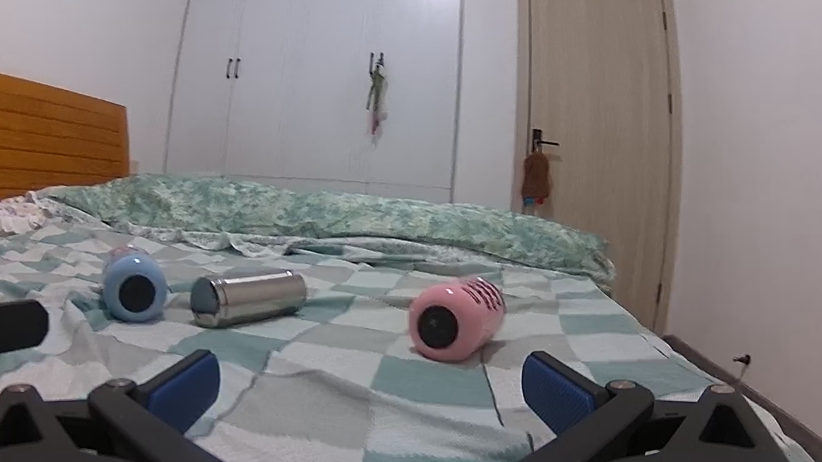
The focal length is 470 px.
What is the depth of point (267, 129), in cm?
247.8
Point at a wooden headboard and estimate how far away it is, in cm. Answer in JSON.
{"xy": [60, 133], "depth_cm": 169.9}
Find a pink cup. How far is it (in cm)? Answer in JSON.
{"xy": [456, 317], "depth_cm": 45.1}
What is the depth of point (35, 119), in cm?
153.9
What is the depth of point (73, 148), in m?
1.786
